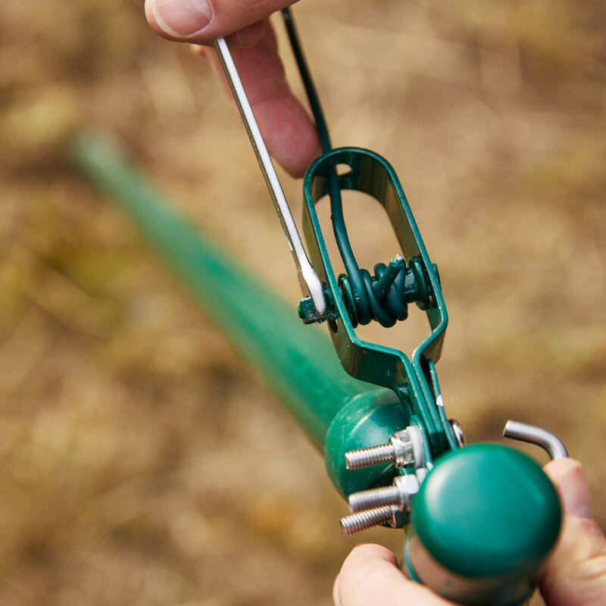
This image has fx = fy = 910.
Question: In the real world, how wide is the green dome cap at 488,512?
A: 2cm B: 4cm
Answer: B: 4cm

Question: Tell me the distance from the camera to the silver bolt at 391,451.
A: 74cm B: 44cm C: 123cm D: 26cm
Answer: D: 26cm

